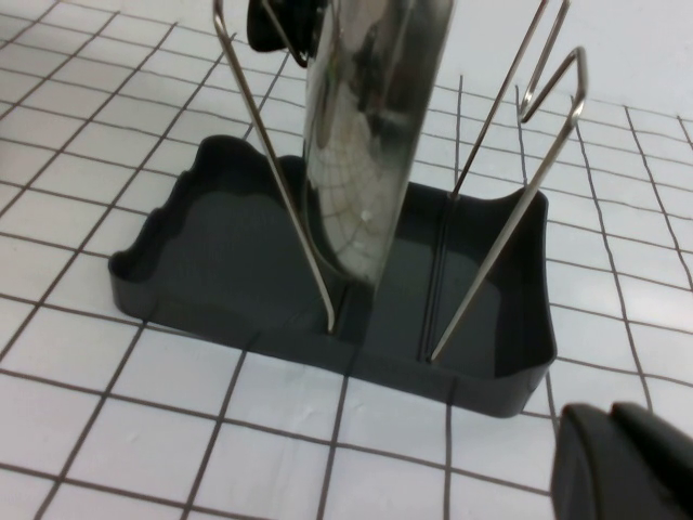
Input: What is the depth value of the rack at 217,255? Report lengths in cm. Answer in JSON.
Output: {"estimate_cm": 35.0}
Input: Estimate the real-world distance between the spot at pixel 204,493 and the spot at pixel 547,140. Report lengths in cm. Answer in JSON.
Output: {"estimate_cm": 37.2}
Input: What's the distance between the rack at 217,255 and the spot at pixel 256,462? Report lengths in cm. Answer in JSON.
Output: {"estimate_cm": 12.3}
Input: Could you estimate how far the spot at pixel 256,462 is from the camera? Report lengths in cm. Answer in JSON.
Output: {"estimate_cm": 26.8}
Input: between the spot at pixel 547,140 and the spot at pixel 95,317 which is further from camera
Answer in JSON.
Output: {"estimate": "spot at pixel 547,140"}
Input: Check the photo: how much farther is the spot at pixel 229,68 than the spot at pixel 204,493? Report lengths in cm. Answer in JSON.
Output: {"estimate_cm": 25.0}
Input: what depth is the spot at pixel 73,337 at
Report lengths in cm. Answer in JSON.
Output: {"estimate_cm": 29.8}
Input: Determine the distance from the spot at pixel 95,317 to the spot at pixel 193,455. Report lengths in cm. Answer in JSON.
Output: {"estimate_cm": 8.7}
